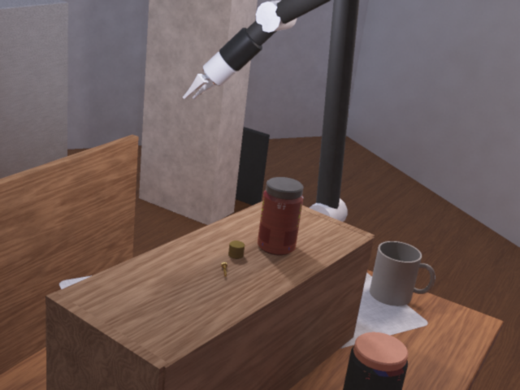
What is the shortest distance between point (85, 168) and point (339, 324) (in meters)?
0.765

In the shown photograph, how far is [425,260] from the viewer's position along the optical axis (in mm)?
3467

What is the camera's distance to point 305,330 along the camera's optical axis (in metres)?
1.123

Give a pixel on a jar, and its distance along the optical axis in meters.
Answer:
(376, 363), 1.017 meters

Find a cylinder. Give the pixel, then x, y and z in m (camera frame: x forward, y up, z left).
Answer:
[236,249], at (1.090, -0.085, 0.036)

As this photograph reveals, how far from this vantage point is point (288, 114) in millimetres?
4847

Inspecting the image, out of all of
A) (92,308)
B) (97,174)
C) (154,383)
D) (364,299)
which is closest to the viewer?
(154,383)

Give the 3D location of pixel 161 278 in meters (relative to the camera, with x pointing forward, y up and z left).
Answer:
(1.020, -0.121, 0.144)

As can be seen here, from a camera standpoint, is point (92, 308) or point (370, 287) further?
point (370, 287)

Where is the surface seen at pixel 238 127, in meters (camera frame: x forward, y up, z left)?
(3.477, 0.333, 0.107)

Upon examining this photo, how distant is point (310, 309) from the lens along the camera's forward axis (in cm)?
111.4

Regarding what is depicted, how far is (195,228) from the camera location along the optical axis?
3491 mm

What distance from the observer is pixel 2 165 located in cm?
318.3

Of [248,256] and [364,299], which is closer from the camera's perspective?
[248,256]

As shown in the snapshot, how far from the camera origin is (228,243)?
114.2 cm

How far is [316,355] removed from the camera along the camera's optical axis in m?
1.196

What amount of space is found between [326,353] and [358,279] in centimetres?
14.2

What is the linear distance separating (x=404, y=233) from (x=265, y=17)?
7.913 ft

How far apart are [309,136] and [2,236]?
3.648 m
